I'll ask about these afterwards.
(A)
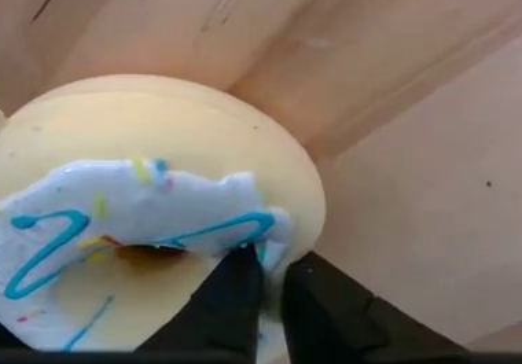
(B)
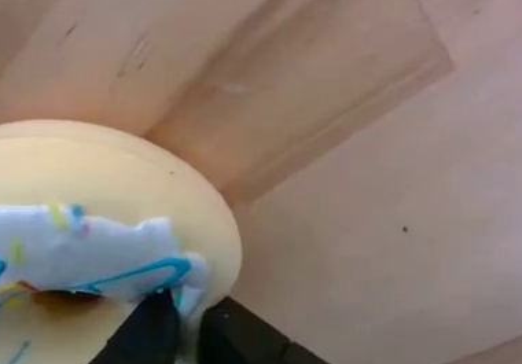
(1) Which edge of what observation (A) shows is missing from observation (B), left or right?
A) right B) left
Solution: B
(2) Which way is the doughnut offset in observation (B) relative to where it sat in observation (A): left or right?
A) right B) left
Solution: B
